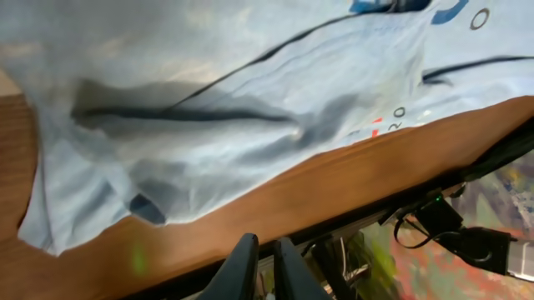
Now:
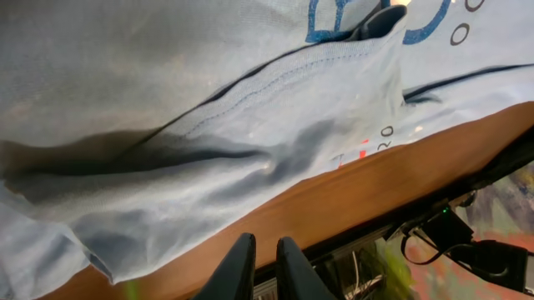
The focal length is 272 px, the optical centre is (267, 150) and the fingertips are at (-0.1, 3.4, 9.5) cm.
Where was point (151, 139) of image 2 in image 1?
[202, 93]
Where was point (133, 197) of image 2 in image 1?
[183, 147]
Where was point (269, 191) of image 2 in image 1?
[297, 156]
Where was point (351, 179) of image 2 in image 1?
[358, 160]
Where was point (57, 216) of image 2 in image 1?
[125, 154]
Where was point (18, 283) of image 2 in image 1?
[58, 231]
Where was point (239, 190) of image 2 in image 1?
[270, 152]
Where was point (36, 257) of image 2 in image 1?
[77, 206]
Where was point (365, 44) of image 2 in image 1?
[402, 17]
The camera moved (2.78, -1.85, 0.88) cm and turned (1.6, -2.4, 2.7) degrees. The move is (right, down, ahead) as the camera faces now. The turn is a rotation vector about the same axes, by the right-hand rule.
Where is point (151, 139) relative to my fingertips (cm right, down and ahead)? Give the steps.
In image 1: (202, 93)
Lens distortion: small
Corrected for the turn = (202, 93) rotated by (-1.6, 2.4, -2.7) degrees = (212, 104)
Disparity in x = 212 − 151 = 61 px
Pixels from centre = 212 − 267 = -55 px
Depth = (focal length × move right − pixels from centre × move ahead) / disparity = (272 × 2.78 − (-55) × 0.88) / 61 = (756.16 − (-48.4)) / 61 = 804.56 / 61 = 13.2 cm
Right of the camera = (x − centre x) × depth / focal length = (151 − 267) × 13.2 / 272 = -5.6 cm
Down from the camera = (y − centre y) × depth / focal length = (139 − 150) × 13.2 / 272 = -0.5 cm
Offset = (right, down, depth) − fingertips = (-5.6, -0.5, 13.2) − (-0.1, 3.4, 9.5) = (-5.5, -3.9, 3.7) cm
Between the fingers? no
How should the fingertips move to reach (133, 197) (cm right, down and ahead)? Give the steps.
In image 1: (183, 147)
Lens distortion: small
Corrected for the turn = (183, 147) rotated by (-1.6, 2.4, -2.7) degrees = (195, 158)
Disparity in x = 195 − 133 = 62 px
Pixels from centre = 195 − 267 = -72 px
Depth = (focal length × move right − pixels from centre × move ahead) / disparity = (272 × 2.78 − (-72) × 0.88) / 62 = (756.16 − (-63.36)) / 62 = 819.52 / 62 = 13.2 cm
Right of the camera = (x − centre x) × depth / focal length = (133 − 267) × 13.2 / 272 = -6.5 cm
Down from the camera = (y − centre y) × depth / focal length = (197 − 150) × 13.2 / 272 = 2.3 cm
Offset = (right, down, depth) − fingertips = (-6.5, 2.3, 13.2) − (-0.1, 3.4, 9.5) = (-6.4, -1.1, 3.7) cm
Between the fingers? no
